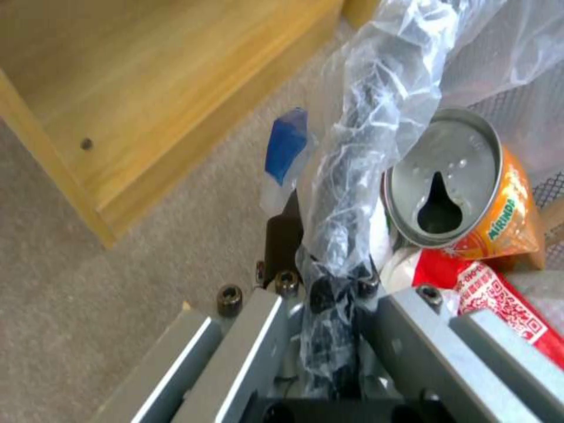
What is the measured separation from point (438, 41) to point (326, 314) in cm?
8.9

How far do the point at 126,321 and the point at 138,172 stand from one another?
0.525 feet

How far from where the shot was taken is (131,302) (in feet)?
1.353

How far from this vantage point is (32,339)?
0.372m

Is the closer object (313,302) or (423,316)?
(423,316)

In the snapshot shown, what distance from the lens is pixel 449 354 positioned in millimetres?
68

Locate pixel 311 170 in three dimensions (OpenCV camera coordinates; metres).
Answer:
(0.013, -0.013, 0.118)

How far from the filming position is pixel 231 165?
20.49 inches

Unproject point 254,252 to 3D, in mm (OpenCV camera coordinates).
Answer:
(-43, 50, 478)

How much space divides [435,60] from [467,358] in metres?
0.084

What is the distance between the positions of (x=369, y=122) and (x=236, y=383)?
0.080 metres

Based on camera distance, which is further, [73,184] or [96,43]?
[96,43]

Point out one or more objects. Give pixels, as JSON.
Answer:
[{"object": "orange can", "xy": [463, 187]}]

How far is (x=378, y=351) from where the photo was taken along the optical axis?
0.094 m

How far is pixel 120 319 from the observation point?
402mm

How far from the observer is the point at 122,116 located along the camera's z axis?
1.300ft

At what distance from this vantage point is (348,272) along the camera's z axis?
102mm

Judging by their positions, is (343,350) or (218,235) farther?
(218,235)
